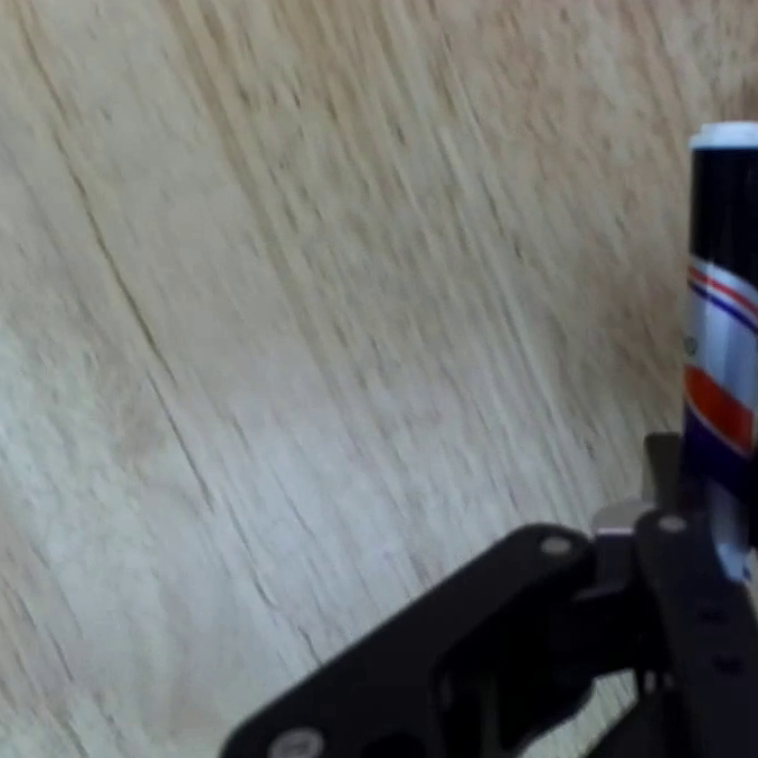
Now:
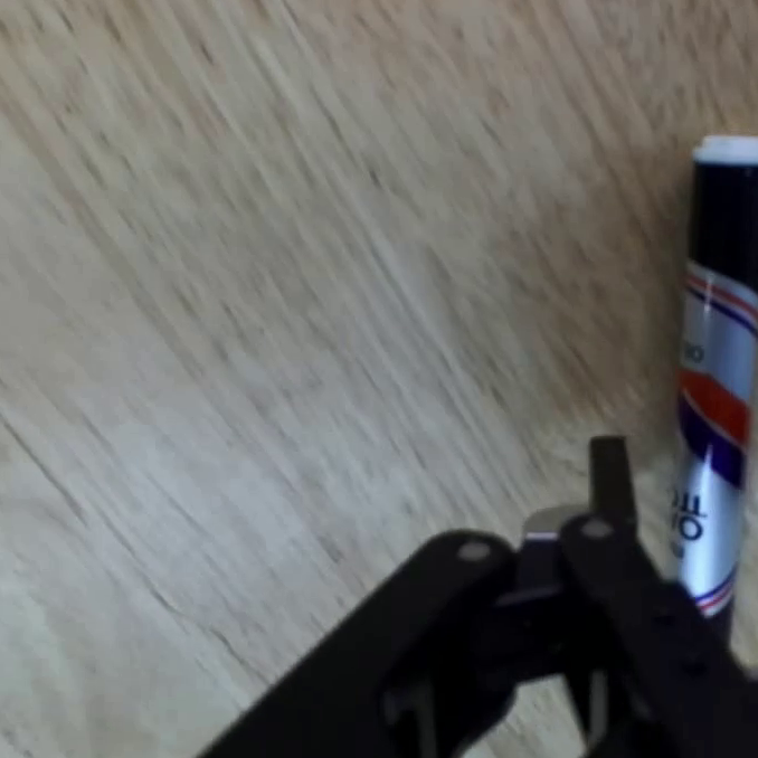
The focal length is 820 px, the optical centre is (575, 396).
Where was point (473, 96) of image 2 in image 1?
[610, 196]
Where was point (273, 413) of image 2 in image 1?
[393, 438]
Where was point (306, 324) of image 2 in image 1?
[437, 365]
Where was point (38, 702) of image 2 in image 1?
[132, 671]
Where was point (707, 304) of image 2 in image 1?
moved
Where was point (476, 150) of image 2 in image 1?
[606, 240]
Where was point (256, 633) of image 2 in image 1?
[337, 636]
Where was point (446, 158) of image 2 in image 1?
[580, 243]
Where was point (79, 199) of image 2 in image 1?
[274, 238]
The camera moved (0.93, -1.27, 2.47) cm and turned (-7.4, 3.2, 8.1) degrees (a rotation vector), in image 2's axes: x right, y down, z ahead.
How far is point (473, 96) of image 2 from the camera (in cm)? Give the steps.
Match in image 1: (610, 196)
Lens distortion: small
With the camera's turn undone = (610, 196) rotated by (7.4, -3.2, -8.1) degrees = (527, 80)
Parallax in x = 527 - 473 = 54 px
Pixels from centre = 527 - 575 = -48 px
Depth = (focal length · move right - pixels from centre · move ahead) / parallax = (820 · 0.93 - (-48) · 2.47) / 54 = (762.6 - (-118.56)) / 54 = 881.16 / 54 = 16.3 cm
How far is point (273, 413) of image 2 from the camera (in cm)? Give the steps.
Match in image 1: (393, 438)
Lens distortion: small
With the camera's turn undone = (393, 438) rotated by (7.4, -3.2, -8.1) degrees = (345, 361)
Parallax in x = 345 - 273 = 72 px
Pixels from centre = 345 - 575 = -230 px
Depth = (focal length · move right - pixels from centre · move ahead) / parallax = (820 · 0.93 - (-230) · 2.47) / 72 = (762.6 - (-568.1)) / 72 = 1330.7 / 72 = 18.5 cm
